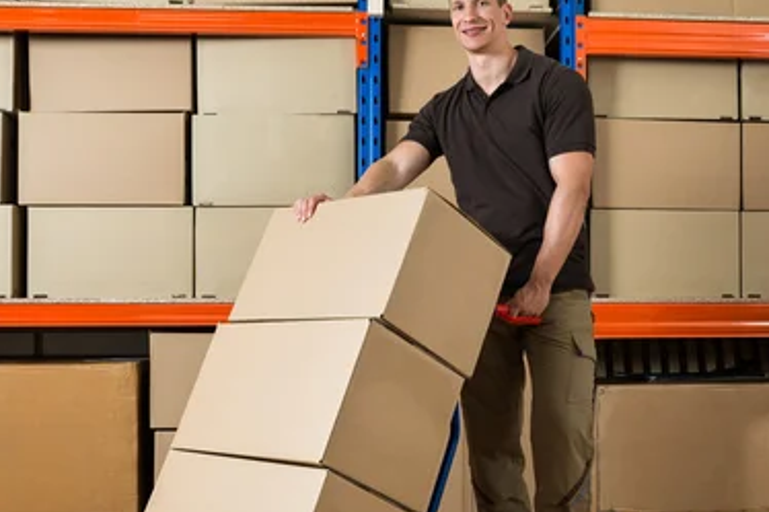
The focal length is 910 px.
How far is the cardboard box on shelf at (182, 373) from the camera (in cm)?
337.9
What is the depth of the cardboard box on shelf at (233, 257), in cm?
338.7
